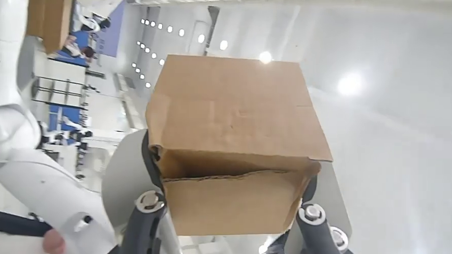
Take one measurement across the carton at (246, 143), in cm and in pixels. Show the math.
Actual span ≈ 7.4 cm
Edge pixels: (148, 145), (327, 142)
Apparent span = √((327 − 148)² + (145 − 142)²) = 179 px
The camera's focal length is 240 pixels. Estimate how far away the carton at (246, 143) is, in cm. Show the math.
Depth = focal length × actual span / apparent span = 240 × 7.4 / 179 = 9.9 cm
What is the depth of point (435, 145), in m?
4.486
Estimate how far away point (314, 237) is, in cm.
8.1
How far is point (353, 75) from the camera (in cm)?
589.2
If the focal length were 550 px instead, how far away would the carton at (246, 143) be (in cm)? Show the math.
Depth = focal length × actual span / apparent span = 550 × 7.4 / 179 = 22.7 cm
